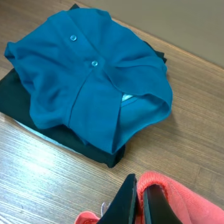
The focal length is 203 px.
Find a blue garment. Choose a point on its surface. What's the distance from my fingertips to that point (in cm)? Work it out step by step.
Where the fingertips would meet: pixel (140, 183), depth ≈ 9.5 cm
Blue garment: pixel (92, 81), depth ≈ 33.2 cm
Ahead = object depth - fingertip depth = 33.2 - 9.5 = 23.7 cm
Right of the fingertips ≈ -8.1 cm
Down from the fingertips ≈ -8.5 cm
Straight-line distance = sqrt(ahead^2 + right^2 + down^2) = sqrt(23.7^2 + (-8.1)^2 + (-8.5)^2) = 26.4 cm
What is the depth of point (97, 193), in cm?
35.5
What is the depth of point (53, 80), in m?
0.326
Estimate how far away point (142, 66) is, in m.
0.362
